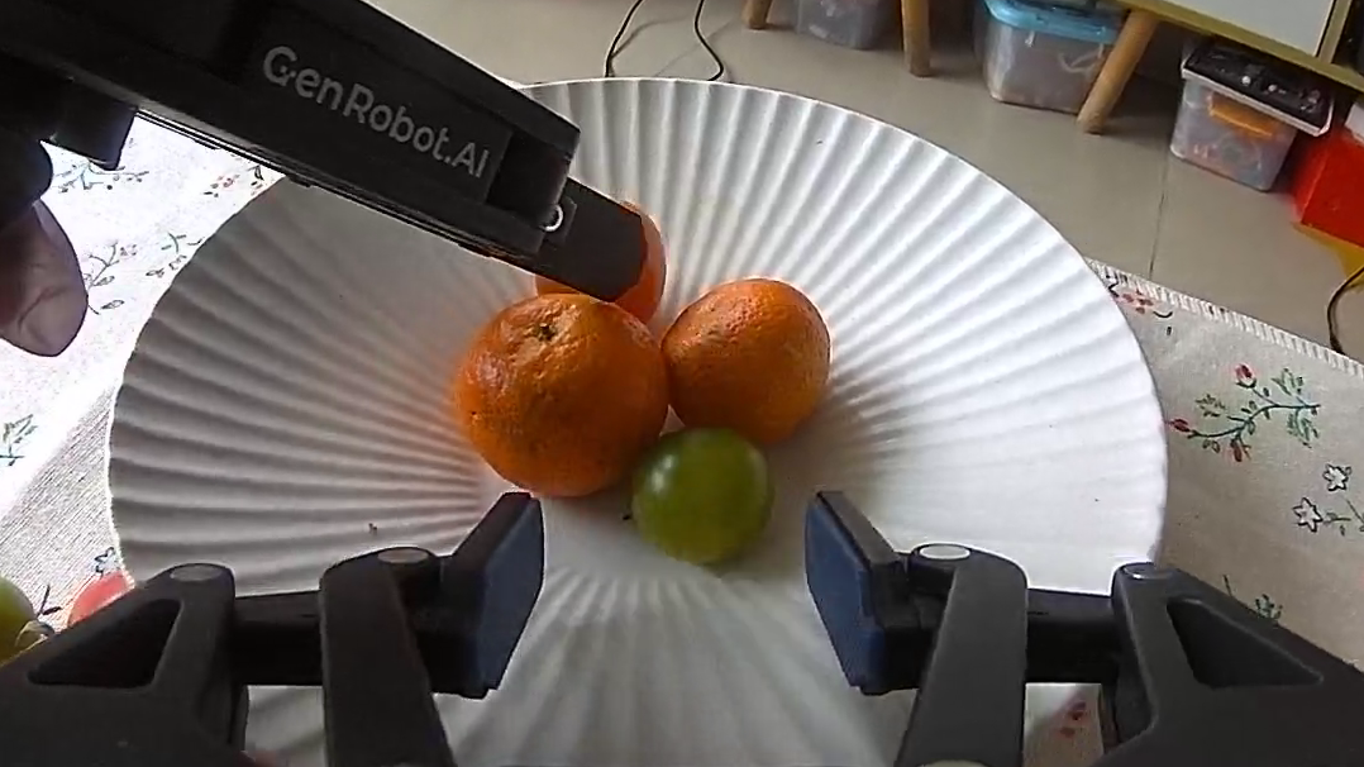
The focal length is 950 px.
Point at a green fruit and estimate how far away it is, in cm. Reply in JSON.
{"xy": [705, 482], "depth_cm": 17.3}
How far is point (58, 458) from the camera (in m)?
0.199
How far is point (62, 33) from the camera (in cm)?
7.2
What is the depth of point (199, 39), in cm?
8.1
